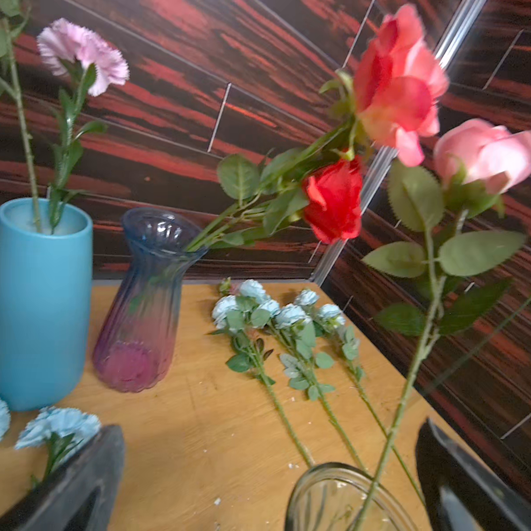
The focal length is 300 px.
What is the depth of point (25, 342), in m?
0.291
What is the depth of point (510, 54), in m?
0.614
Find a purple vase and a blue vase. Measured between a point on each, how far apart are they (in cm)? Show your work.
Purple vase: at (133, 351), depth ≈ 37.2 cm
Blue vase: at (41, 264), depth ≈ 26.1 cm
Difference across the image ≈ 10.5 cm
Depth difference = 37.2 − 26.1 = 11.1 cm
Straight-line distance = √(difference across the image² + depth difference²) = √(10.5² + 11.1²) = 15.3 cm
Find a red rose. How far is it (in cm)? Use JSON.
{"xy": [333, 186], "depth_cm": 22.7}
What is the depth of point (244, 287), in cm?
61.2
